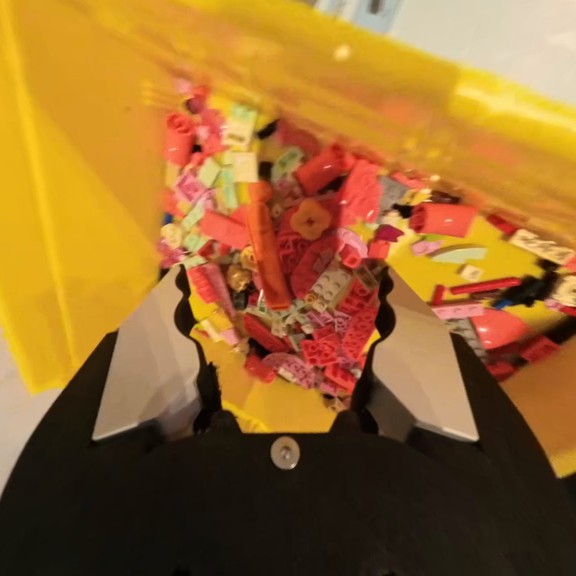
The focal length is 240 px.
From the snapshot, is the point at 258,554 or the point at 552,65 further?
the point at 552,65

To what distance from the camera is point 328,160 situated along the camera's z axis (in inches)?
4.97

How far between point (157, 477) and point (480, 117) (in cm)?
8.6

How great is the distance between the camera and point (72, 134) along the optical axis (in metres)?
0.109

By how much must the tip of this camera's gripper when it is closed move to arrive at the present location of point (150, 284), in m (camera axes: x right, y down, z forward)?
(-0.118, 0.012, 0.055)

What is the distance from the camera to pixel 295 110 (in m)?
0.094

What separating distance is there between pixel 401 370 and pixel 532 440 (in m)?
0.030

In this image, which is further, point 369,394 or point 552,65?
point 552,65

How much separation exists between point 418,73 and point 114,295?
207 millimetres

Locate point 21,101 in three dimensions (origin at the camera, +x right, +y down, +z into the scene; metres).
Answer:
(-0.100, -0.070, 0.091)

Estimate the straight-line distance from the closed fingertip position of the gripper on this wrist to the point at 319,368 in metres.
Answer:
0.100

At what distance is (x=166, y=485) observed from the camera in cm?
4.5

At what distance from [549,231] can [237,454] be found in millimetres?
137

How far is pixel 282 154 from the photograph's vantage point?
0.140 meters

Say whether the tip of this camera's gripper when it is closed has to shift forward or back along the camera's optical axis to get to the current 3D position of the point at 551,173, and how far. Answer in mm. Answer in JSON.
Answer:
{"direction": "back", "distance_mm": 105}

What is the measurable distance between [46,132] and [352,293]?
167 mm

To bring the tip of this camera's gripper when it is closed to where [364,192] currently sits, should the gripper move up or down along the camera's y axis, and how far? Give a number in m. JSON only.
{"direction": "up", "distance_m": 0.035}

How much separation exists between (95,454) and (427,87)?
0.096m

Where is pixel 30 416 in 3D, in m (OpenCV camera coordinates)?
(-1.824, 0.907, 1.710)

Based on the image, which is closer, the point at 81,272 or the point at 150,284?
the point at 81,272

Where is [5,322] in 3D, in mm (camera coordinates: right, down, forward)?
(-147, 18, 125)

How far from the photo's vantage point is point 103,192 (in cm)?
13.4

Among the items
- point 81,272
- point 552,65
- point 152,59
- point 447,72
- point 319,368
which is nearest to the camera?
point 447,72

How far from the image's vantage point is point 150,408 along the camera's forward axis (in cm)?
6.2

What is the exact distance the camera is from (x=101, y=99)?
0.111 m

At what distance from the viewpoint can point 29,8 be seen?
0.263 ft

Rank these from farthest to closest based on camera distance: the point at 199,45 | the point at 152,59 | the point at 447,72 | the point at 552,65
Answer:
the point at 152,59 → the point at 552,65 → the point at 199,45 → the point at 447,72
